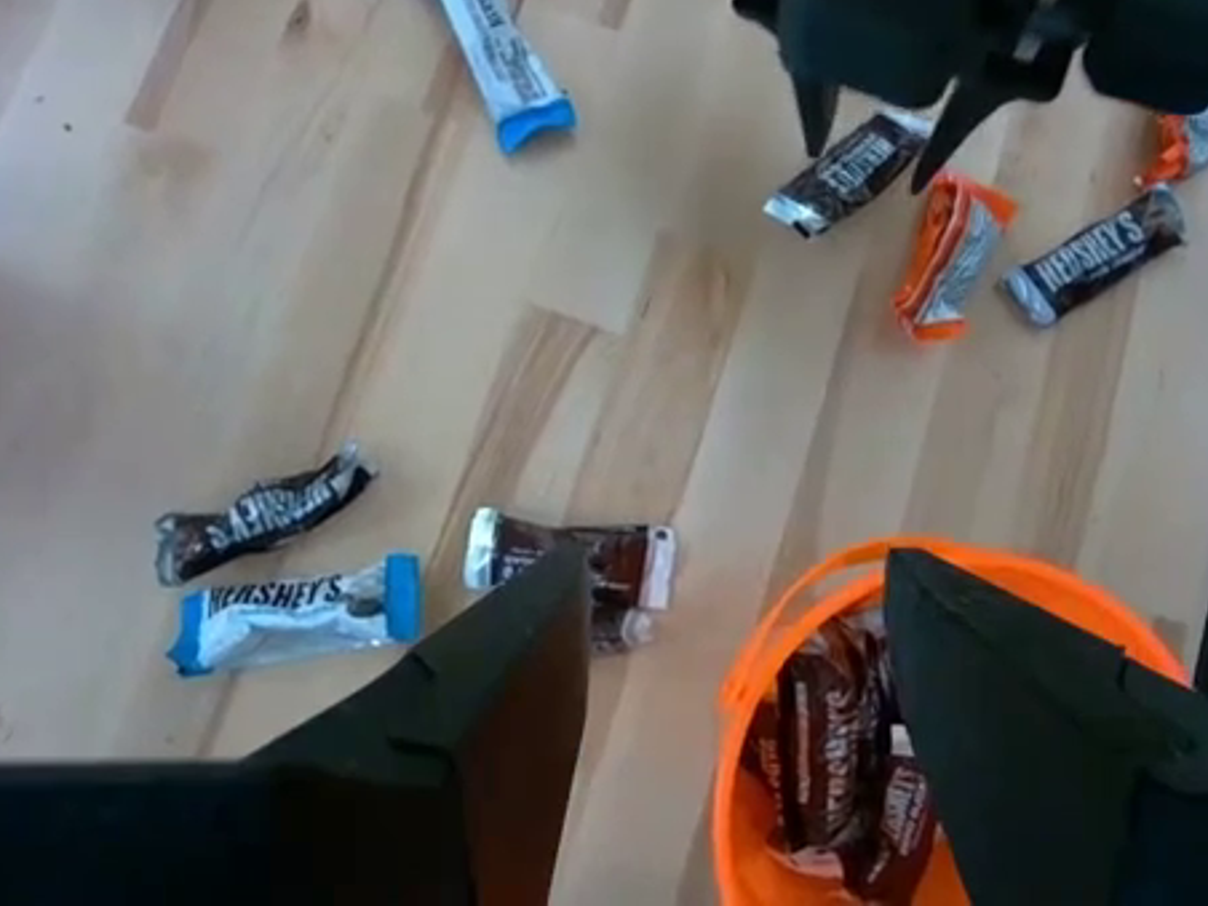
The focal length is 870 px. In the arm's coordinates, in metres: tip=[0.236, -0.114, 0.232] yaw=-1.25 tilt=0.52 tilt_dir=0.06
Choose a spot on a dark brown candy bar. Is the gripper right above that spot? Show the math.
Dark brown candy bar: at (289, 503)
Where the gripper would land: (603, 569)
Offset right in the image ≈ -0.117 m
Offset up in the image ≈ 0.024 m
Image right, in the arm's axes = (cos(yaw), sin(yaw)) = (cos(-1.25), sin(-1.25)) = (0.315, -0.949)
Image up, in the arm's axes = (-sin(yaw), cos(yaw)) = (0.949, 0.315)
Move = offset right * image right + offset up * image up = -0.117 * (0.315, -0.949) + 0.024 * (0.949, 0.315) = (-0.014, 0.119) m
New position = tip + move = (0.236, -0.114) + (-0.014, 0.119) = (0.222, 0.005) m
Distance to move = sqrt((-0.014)^2 + 0.119^2) = 0.120 m
Lined up (within 0.02 m)? 0.120 >= 0.02, so no
